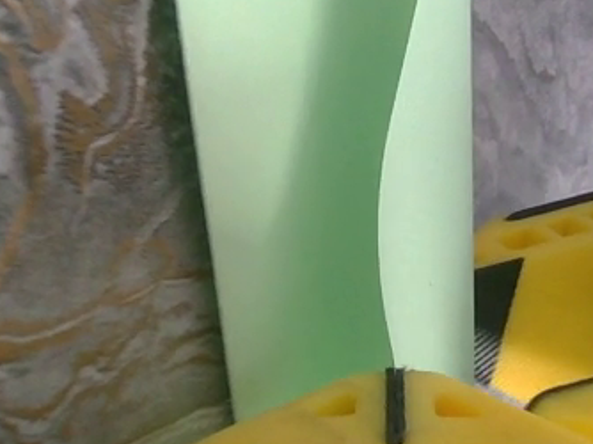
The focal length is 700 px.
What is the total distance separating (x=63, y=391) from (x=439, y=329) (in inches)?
2.35

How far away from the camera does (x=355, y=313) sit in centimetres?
10.4

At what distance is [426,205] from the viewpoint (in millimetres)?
109

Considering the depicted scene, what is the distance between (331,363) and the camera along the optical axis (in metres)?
0.103

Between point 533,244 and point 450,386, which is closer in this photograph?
point 450,386

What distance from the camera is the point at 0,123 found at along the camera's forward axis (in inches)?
2.65

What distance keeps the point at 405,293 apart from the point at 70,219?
0.053 metres

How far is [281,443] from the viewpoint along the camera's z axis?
0.074 metres

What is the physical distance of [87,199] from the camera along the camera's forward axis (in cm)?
7.6

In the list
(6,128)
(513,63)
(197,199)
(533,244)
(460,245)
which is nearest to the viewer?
(6,128)

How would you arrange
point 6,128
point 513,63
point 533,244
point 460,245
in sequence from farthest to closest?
1. point 513,63
2. point 533,244
3. point 460,245
4. point 6,128

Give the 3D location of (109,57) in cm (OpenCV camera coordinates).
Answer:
(-2.0, -1.8, 7.6)

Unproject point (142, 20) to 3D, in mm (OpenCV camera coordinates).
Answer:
(-17, -23, 79)

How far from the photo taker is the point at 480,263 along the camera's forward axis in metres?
0.142

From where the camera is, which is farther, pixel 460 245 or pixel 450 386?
pixel 460 245

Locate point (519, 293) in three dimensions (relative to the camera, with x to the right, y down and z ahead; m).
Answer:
(0.047, 0.015, 0.144)

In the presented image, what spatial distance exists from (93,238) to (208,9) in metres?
0.030

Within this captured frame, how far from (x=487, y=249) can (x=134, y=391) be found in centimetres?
8.8

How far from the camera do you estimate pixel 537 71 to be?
207 millimetres

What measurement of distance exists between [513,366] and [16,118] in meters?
0.116

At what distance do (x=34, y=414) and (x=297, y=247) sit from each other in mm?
37

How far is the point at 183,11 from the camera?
8.1 centimetres
